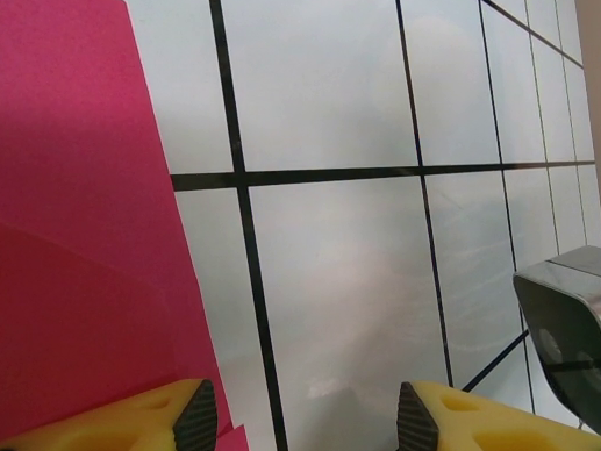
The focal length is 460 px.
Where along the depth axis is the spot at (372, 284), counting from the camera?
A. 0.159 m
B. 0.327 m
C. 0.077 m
A. 0.159 m
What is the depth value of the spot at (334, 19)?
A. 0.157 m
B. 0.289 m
A. 0.157 m
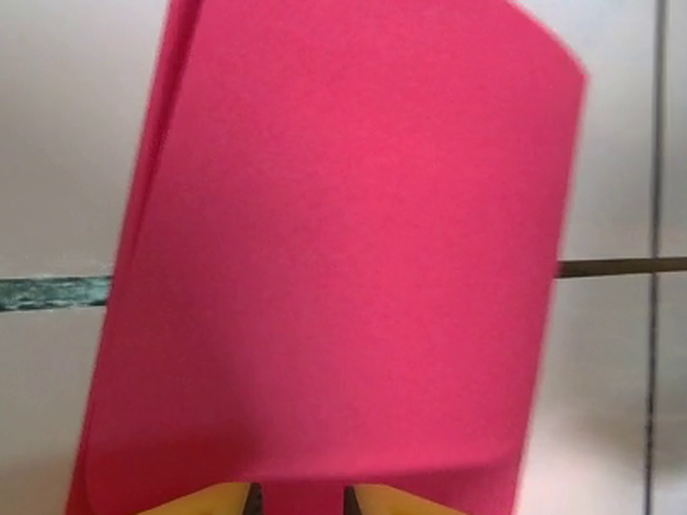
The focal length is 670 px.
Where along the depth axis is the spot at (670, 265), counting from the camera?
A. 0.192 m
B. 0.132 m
A. 0.192 m
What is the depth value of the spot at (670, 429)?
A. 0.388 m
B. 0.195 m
B. 0.195 m
